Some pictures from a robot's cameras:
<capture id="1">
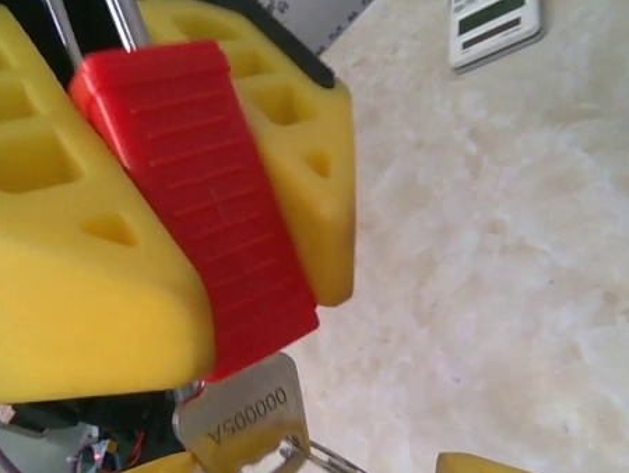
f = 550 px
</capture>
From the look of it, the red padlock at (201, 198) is seven centimetres from the camera.
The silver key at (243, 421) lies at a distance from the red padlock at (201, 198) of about four centimetres.
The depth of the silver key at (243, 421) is nine centimetres.
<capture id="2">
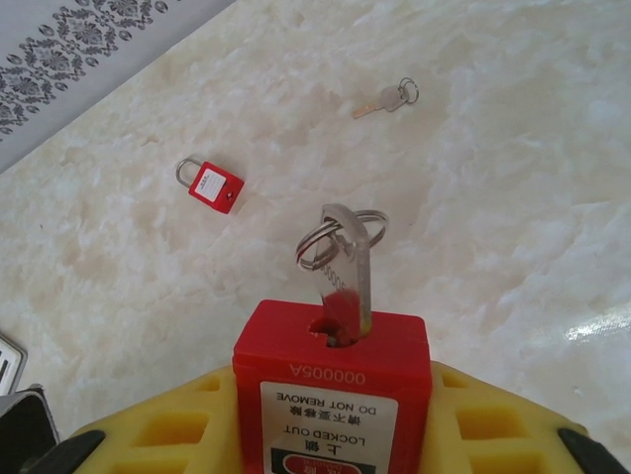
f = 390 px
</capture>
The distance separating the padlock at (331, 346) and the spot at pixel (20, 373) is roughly fifty-seven centimetres.
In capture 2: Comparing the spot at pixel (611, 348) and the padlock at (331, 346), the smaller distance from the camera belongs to the padlock at (331, 346).
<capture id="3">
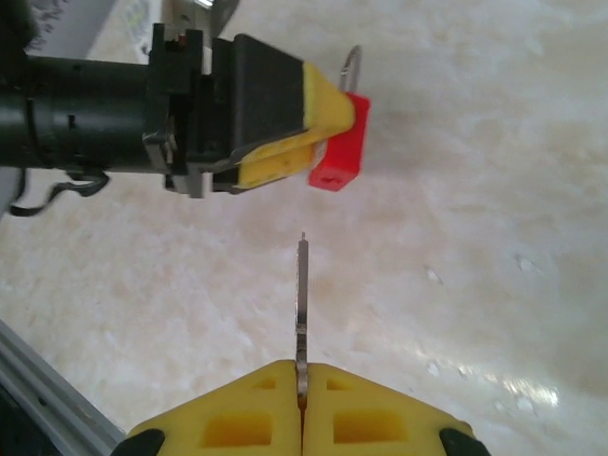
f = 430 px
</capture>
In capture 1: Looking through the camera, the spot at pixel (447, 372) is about thirty-five centimetres away.
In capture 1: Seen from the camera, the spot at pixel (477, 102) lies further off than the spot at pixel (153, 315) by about thirty-nine centimetres.
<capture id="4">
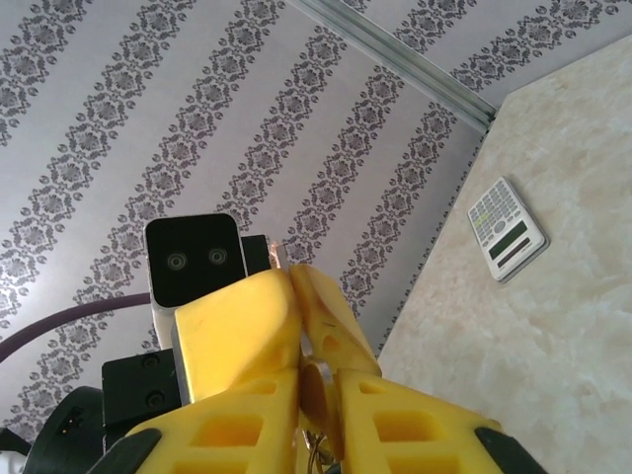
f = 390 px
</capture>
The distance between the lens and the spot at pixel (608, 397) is thirty-one centimetres.
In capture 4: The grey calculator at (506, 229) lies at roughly fifty-one centimetres from the camera.
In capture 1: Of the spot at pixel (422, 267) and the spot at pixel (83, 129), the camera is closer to the spot at pixel (83, 129).
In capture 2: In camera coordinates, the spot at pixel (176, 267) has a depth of forty-two centimetres.
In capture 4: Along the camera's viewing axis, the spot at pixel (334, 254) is seventy-five centimetres out.
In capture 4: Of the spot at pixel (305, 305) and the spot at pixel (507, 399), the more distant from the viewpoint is the spot at pixel (507, 399).
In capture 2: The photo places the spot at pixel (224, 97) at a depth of forty-four centimetres.
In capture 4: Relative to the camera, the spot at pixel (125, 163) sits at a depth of sixty-six centimetres.
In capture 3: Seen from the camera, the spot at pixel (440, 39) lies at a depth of thirty-two centimetres.
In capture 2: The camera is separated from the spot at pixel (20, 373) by forty-nine centimetres.
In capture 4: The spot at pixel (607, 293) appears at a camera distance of thirty-six centimetres.
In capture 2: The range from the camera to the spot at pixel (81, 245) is forty-nine centimetres.
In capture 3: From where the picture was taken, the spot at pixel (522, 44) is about twenty-eight centimetres away.
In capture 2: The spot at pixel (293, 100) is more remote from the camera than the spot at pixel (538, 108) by ten centimetres.
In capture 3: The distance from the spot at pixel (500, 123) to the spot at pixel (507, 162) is three centimetres.
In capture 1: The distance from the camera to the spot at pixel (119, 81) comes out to seven centimetres.
